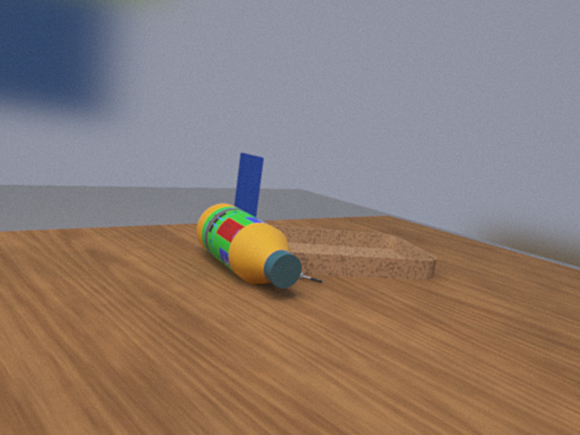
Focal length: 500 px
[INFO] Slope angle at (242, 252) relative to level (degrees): 78°
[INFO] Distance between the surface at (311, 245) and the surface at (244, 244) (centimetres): 20.0 centimeters
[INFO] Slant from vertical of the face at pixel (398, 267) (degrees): 0°
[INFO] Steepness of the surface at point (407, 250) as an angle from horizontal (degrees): 90°
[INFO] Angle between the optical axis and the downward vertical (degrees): 79°
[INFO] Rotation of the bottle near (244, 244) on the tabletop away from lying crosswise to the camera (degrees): 60°
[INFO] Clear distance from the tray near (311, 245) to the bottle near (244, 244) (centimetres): 0.8 centimeters
